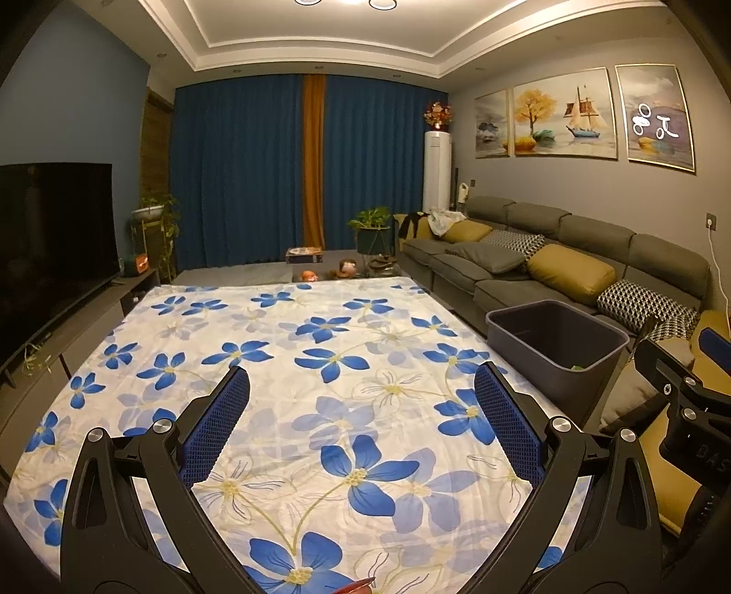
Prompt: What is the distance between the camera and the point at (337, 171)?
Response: 3.15 meters

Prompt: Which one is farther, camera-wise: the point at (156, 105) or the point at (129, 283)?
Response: the point at (156, 105)

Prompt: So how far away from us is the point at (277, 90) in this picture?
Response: 2.58 meters

